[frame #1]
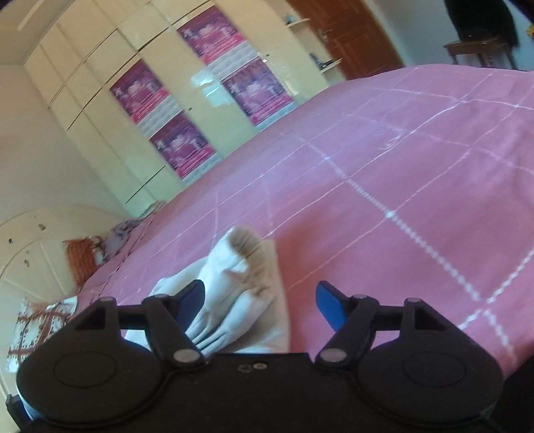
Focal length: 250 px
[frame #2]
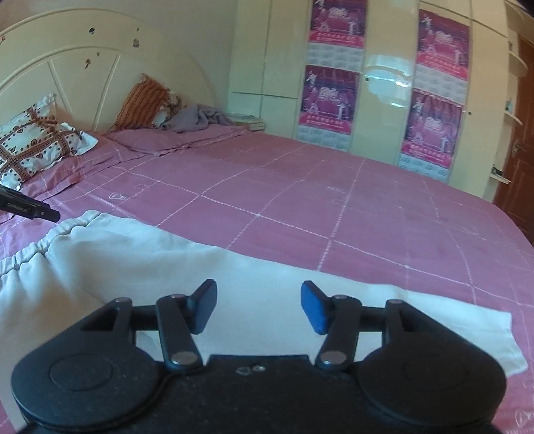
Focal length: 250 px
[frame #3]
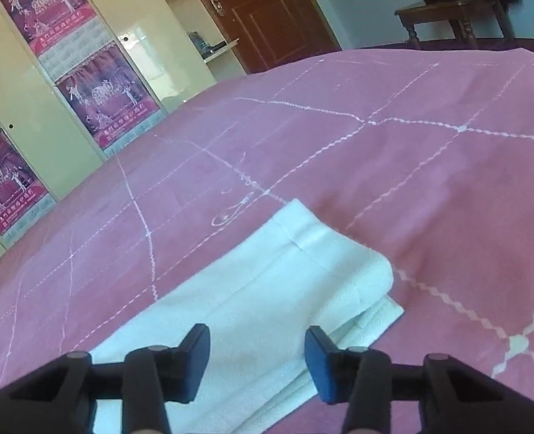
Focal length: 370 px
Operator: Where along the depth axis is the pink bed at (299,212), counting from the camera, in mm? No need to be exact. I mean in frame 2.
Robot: 522
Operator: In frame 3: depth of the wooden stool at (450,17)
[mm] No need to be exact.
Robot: 1288
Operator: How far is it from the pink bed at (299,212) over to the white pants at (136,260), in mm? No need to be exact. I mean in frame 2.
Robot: 330
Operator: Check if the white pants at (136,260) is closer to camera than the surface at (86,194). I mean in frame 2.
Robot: yes
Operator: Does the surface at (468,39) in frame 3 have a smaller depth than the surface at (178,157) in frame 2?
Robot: no
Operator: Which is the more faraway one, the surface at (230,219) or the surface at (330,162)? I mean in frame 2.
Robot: surface at (330,162)
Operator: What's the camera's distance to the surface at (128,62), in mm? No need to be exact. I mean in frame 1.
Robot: 1464
